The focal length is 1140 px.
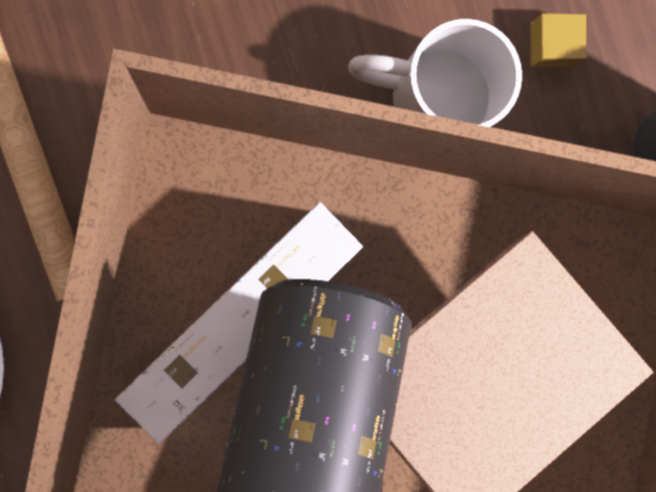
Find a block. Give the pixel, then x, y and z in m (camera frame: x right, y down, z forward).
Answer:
(558,40), at (0.156, -0.139, 0.780)

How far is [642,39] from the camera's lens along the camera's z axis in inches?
32.13

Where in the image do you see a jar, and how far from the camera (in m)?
(313, 417), 0.582 m

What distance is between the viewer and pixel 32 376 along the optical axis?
77.5 centimetres

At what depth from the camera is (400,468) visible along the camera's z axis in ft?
2.59

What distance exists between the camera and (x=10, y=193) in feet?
2.55

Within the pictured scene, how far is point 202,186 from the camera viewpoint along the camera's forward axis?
78.5 centimetres

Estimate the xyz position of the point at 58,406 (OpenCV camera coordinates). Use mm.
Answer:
(-145, 86, 611)

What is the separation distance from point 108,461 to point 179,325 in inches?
4.12

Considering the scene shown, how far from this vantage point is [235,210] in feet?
2.58

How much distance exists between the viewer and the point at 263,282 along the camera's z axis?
0.70 m

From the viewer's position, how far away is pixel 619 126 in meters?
0.81

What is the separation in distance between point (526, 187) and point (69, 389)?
1.121ft

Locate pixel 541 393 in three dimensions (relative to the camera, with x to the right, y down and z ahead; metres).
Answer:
(0.127, 0.087, 0.675)

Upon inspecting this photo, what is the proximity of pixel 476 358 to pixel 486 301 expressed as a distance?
35 millimetres

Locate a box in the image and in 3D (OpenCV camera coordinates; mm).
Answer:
(231,326), at (-59, 50, 699)

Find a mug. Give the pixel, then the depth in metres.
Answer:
(451,74), 0.801 metres
